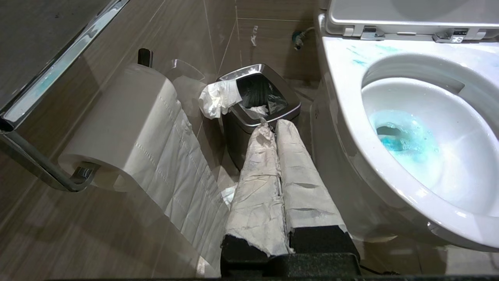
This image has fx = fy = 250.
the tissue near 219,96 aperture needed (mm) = 106
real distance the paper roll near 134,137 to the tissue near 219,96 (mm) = 482
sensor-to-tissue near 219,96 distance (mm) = 669
